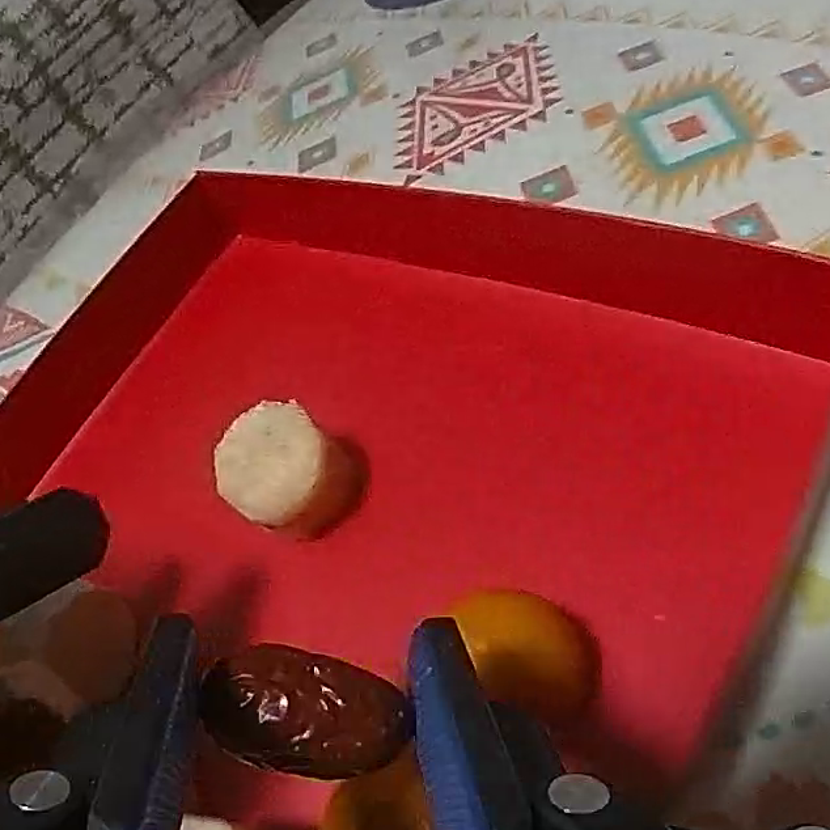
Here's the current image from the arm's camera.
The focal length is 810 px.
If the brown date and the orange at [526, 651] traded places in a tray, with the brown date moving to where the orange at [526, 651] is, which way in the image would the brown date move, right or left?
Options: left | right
right
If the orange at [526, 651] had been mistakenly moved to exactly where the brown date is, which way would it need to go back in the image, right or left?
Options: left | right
right
